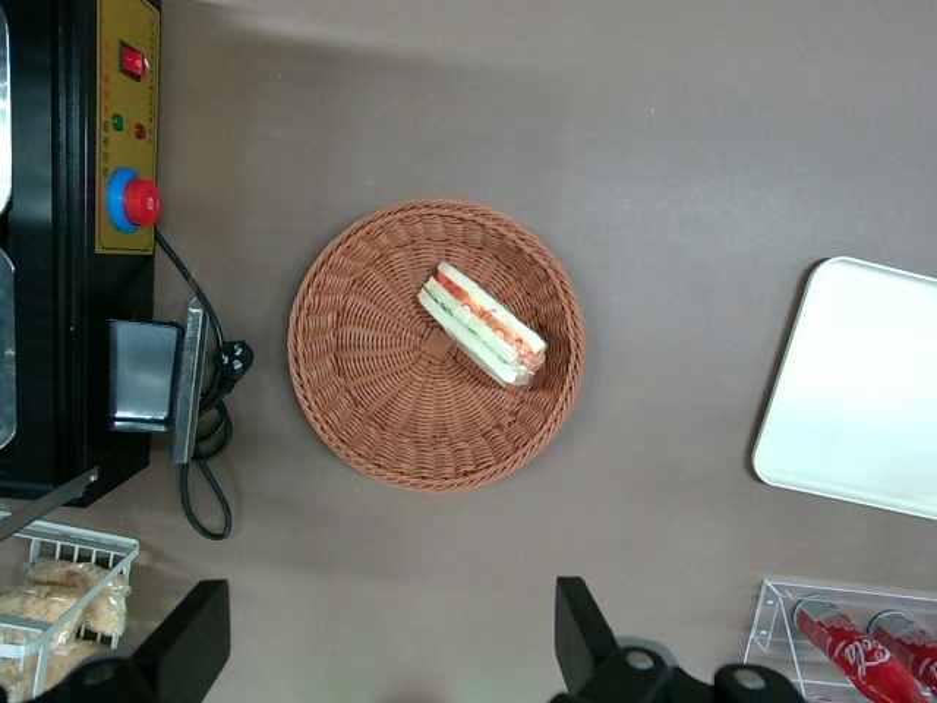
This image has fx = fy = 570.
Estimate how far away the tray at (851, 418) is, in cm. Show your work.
True size ≈ 26.6 cm
Opposite edges: (842, 498), (890, 268)
Apparent size = √((890 − 842)² + (498 − 268)²) = 235 px
Depth = focal length × true size / apparent size = 570 × 26.6 / 235 = 64.5 cm
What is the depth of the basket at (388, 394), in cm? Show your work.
True size ≈ 29.0 cm
Opposite edges: (289, 346), (583, 346)
Apparent size = 583 − 289 = 294 px
Depth = focal length × true size / apparent size = 570 × 29.0 / 294 = 56.2 cm
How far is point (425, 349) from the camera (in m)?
0.59
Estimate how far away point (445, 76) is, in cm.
57.0
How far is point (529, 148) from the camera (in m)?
0.58
